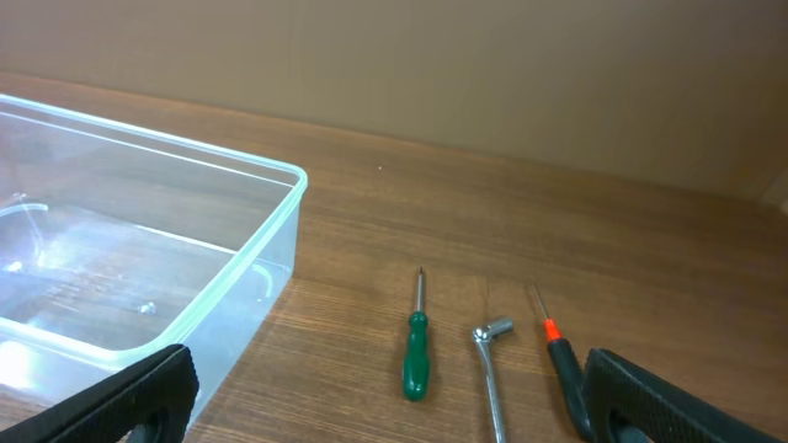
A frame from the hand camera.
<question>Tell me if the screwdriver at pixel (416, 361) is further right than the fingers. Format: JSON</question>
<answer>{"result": true}</answer>
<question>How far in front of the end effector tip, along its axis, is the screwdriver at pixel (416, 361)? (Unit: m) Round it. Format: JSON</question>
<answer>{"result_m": 0.14}</answer>
